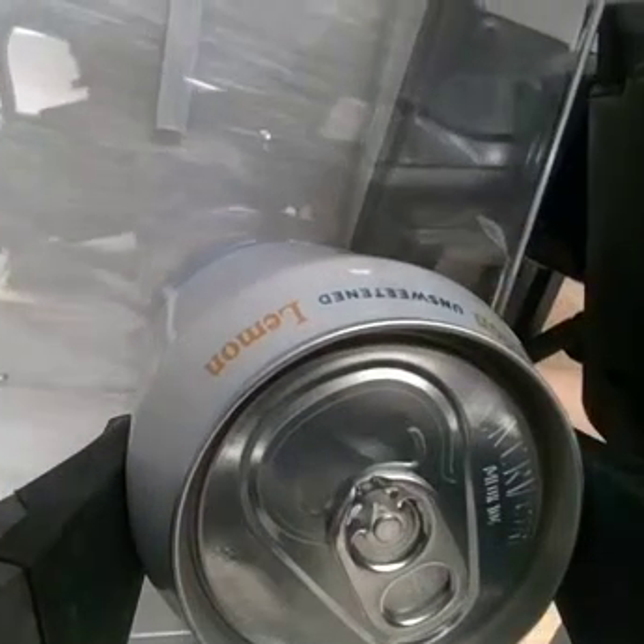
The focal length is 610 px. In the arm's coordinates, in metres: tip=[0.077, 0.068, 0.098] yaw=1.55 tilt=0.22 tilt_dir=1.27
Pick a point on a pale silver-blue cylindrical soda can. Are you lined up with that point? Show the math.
Pale silver-blue cylindrical soda can: pixel (346, 469)
Where the gripper would land: (341, 440)
Error right in the image ≈ -0.008 m
Error up in the image ≈ 0.013 m (as if seen from straight overhead; perspective puts the point's pixel below the landing spot)
Image right, in the arm's axes = (cos(yaw), sin(yaw)) = (cos(1.55), sin(1.55)) = (0.021, 1.000)
Image up, in the arm's axes = (-sin(yaw), cos(yaw)) = (-1.000, 0.021)
Move = error right × image right + error up × image up = -0.008 × (0.021, 1.000) + 0.013 × (-1.000, 0.021) = (-0.013, -0.008) m
Goal = tip + move = (0.077, 0.068) + (-0.013, -0.008) = (0.064, 0.060) m
Length of the move = √((-0.013)² + (-0.008)²) = 0.015 m
Lined up (within 0.02 m)? 0.015 < 0.02, so yes
